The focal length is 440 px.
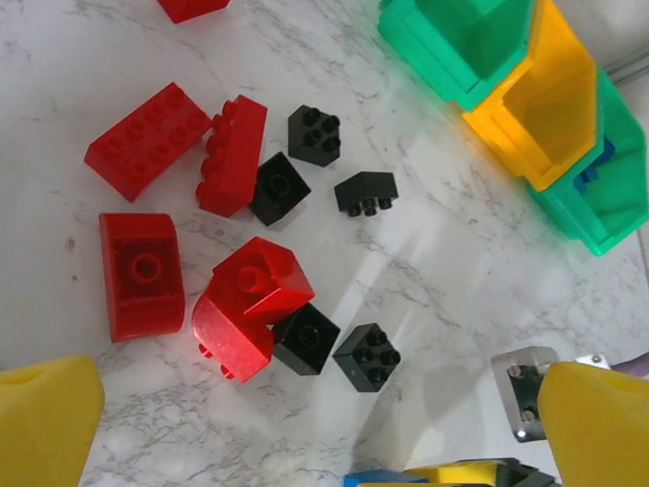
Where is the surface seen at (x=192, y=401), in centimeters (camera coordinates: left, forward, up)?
(6.8, 22.2, -8.1)

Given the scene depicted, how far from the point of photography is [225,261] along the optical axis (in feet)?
0.74

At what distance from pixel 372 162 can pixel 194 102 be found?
5.77 inches

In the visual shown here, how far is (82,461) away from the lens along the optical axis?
3.40 inches

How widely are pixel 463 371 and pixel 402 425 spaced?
8.1 cm

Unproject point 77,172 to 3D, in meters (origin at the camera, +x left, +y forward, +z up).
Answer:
(0.125, 0.217, 0.036)

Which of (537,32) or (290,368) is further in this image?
(537,32)

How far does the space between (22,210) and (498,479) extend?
281 millimetres

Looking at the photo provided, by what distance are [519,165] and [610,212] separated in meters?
0.16

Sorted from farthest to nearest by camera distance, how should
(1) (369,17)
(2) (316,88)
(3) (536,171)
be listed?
(3) (536,171) > (1) (369,17) > (2) (316,88)

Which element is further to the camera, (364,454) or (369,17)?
(369,17)

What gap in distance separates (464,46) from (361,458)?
1.405 feet

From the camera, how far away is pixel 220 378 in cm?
23.4

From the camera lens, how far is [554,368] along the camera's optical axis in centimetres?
9.4

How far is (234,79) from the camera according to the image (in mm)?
291

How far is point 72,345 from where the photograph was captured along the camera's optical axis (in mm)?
197

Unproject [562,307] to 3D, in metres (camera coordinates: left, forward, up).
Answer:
(-0.258, 0.476, -0.070)

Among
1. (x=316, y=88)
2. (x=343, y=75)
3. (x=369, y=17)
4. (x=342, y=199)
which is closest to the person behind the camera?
(x=342, y=199)

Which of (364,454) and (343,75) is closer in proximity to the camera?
(364,454)

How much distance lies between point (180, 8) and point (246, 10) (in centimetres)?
6.4

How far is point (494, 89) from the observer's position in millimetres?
398

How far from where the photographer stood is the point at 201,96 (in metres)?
0.27

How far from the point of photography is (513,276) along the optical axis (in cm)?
43.4
